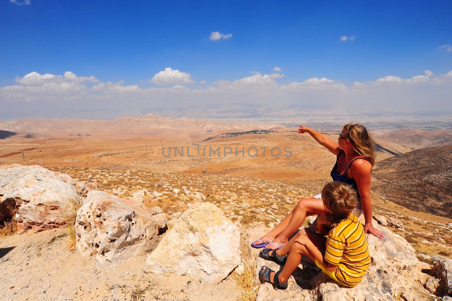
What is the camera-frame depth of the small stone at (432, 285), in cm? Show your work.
Opposite edges: (435, 277), (429, 291)
True span across the view ≈ 22.1 cm
Span in pixels = √((435 − 429)² + (291 − 277)²) = 15 px
Focal length ≈ 210 px
Depth = focal length × true span / span in pixels = 210 × 22.1 / 15 = 309.4 cm
